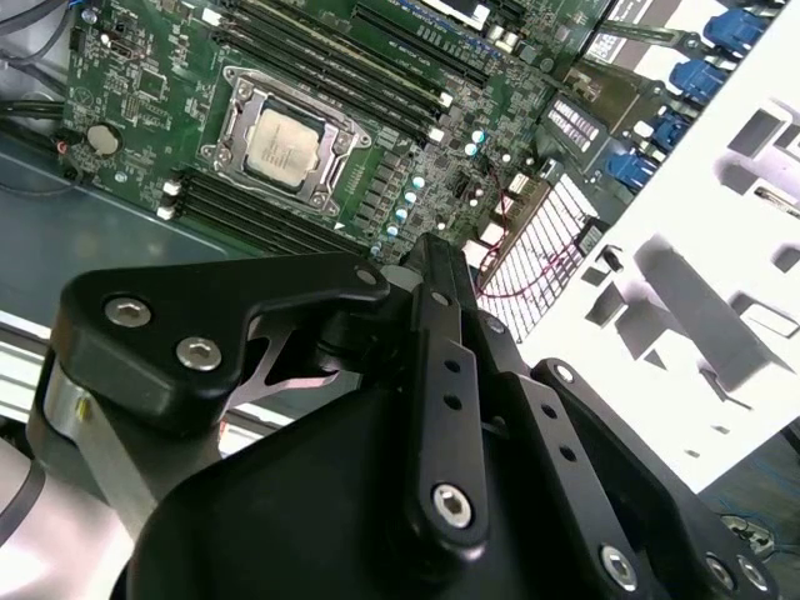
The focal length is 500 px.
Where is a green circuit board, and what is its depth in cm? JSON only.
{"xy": [445, 100], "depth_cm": 29.9}
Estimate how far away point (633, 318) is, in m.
0.410
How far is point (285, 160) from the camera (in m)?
0.335
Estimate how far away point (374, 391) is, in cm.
9.1
